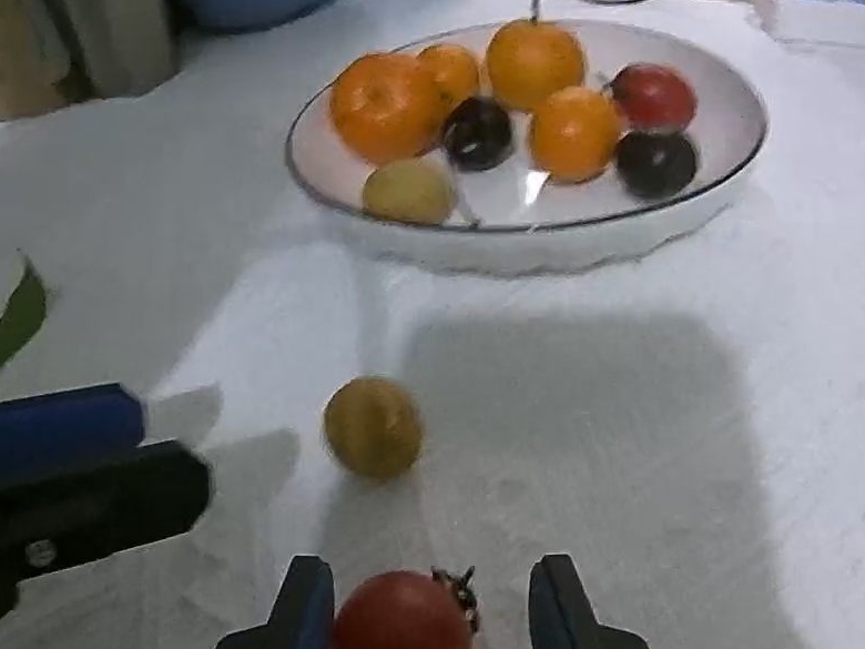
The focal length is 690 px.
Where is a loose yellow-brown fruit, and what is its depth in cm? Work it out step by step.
Pixel: (374, 427)
Edge pixels: (349, 381), (397, 477)
Size in the image = sqrt((397 - 349)^2 + (477 - 381)^2) = 107 px
True size ≈ 2.6 cm
Depth = focal length * true size / size in the image = 690 * 2.6 / 107 = 16.8 cm
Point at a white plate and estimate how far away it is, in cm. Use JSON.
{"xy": [706, 192], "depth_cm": 18.5}
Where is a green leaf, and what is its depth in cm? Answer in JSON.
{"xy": [10, 331], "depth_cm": 24.0}
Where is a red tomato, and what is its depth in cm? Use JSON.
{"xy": [402, 641], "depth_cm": 11.8}
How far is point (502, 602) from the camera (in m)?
0.144
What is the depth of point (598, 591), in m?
0.142
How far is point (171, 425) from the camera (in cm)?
19.6
